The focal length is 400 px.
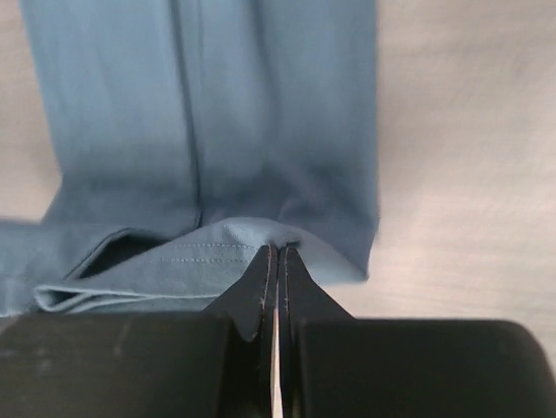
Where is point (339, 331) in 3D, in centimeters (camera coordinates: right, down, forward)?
(0.5, 1.0, 3.4)

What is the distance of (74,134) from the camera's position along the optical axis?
299 mm

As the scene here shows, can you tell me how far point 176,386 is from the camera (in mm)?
31

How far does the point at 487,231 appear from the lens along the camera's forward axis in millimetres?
215

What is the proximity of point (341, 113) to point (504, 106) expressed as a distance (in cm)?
8.2

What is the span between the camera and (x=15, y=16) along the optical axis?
0.932 feet

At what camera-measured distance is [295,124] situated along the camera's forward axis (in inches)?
9.19

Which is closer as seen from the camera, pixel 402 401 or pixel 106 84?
pixel 402 401

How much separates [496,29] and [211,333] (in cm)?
20.8

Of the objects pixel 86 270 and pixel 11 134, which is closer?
pixel 86 270

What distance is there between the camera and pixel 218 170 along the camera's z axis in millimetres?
263

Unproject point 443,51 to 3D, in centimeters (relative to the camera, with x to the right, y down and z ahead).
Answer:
(8.3, -7.9, 19.5)

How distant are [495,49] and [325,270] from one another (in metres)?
0.136

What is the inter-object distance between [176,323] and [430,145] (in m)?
0.204

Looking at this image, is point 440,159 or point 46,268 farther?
point 46,268

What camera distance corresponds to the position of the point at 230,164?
25.7cm

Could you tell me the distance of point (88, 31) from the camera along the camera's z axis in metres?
0.266

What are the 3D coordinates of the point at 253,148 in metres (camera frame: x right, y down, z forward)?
(-0.015, -0.037, 0.248)

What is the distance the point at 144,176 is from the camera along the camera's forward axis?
0.939 feet

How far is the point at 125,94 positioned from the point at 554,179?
26.2 cm

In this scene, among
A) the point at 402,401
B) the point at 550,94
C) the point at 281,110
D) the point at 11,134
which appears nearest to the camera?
the point at 402,401

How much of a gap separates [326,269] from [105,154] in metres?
0.190

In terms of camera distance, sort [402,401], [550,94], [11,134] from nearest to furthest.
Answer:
[402,401] → [550,94] → [11,134]
